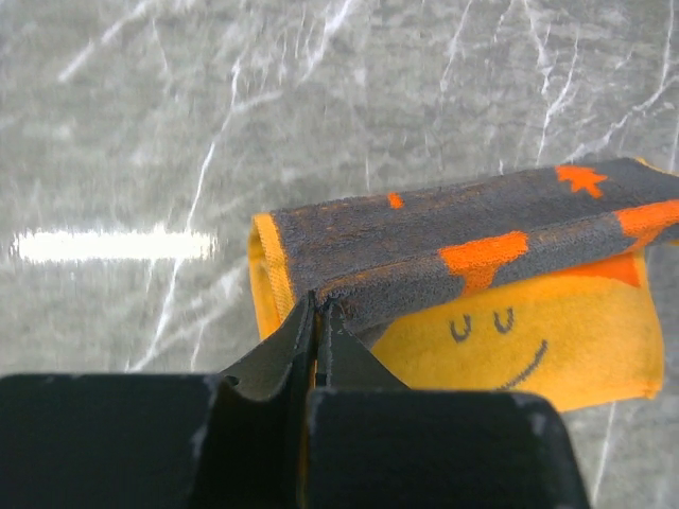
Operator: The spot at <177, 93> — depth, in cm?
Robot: Maybe 21.6 centimeters.
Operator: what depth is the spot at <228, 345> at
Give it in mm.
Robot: Around 212 millimeters.
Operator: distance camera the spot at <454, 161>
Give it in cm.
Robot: Maybe 25.3 centimeters.
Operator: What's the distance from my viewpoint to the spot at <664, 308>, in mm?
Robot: Around 284 millimeters.
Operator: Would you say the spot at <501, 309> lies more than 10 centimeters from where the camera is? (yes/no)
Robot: Yes.
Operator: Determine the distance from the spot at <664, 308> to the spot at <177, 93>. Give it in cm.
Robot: They're about 34.0 centimeters apart.
